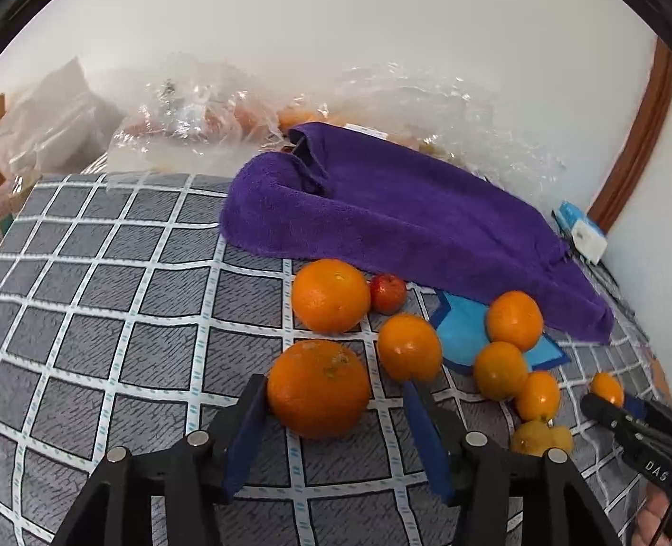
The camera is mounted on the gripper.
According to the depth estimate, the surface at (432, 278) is 18.9cm from the camera.
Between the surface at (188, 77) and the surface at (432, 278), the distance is 33.7cm.
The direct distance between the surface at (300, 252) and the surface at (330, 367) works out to 9.5cm.
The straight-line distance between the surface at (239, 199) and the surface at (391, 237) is 9.6cm.
